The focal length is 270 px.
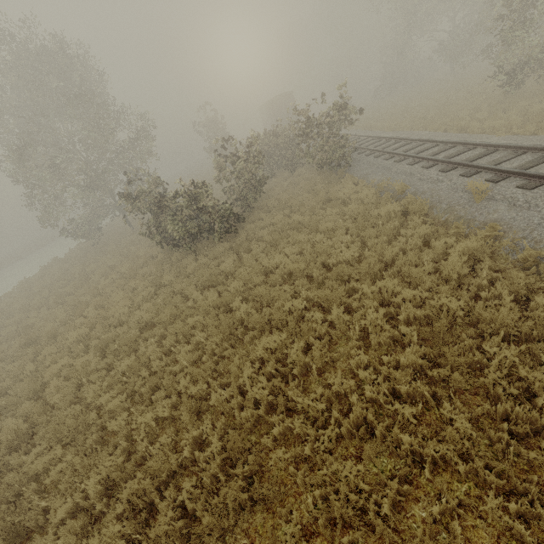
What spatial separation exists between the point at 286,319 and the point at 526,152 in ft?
31.4

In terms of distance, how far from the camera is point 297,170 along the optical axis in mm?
19328

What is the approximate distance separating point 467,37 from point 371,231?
29.6m

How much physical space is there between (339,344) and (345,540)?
3343 mm

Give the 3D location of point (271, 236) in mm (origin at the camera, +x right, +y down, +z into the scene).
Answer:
(-18, -1474, 11367)

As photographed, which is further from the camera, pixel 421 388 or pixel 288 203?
pixel 288 203

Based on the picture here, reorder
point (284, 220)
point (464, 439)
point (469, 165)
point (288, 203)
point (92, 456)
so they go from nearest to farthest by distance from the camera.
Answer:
point (464, 439)
point (92, 456)
point (469, 165)
point (284, 220)
point (288, 203)

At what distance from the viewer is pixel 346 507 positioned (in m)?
3.64

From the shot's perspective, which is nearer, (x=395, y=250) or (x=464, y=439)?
(x=464, y=439)

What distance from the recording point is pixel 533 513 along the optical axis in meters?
3.12

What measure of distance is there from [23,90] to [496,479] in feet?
95.2

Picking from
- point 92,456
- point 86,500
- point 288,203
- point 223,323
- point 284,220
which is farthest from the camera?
point 288,203

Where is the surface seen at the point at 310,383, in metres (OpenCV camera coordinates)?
(0.81, 2.35, 5.71)

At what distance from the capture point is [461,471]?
360cm

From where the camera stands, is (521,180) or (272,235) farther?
(272,235)

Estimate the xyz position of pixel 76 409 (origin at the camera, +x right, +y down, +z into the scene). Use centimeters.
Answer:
(-517, 362, 718)

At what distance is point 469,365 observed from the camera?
15.6ft

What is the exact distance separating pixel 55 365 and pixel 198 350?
17.5 ft

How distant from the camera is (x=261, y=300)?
834 centimetres

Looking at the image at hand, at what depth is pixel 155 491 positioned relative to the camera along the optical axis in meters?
4.78
